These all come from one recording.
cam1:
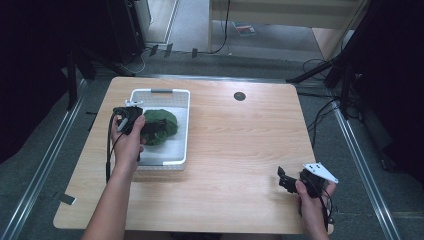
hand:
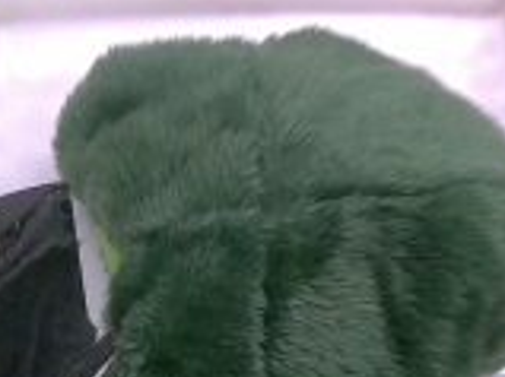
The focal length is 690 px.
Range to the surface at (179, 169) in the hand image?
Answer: 6.1 in.
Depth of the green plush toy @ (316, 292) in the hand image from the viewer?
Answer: About 5.3 in from the camera.
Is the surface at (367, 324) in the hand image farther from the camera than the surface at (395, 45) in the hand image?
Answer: nope
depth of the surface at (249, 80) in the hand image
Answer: The camera is 6.6 in from the surface at (249, 80) in the hand image.
